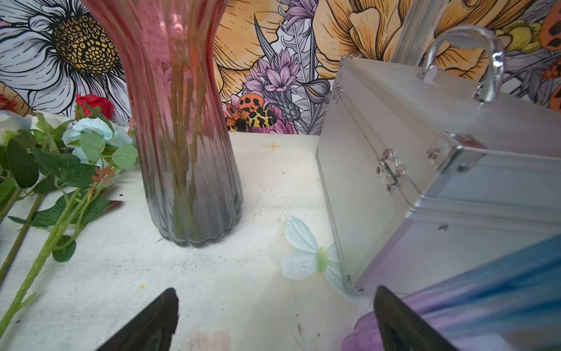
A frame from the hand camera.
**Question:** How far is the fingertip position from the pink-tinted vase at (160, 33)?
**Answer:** I estimate 0.144 m.

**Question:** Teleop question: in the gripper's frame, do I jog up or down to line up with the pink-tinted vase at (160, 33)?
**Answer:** It's up.

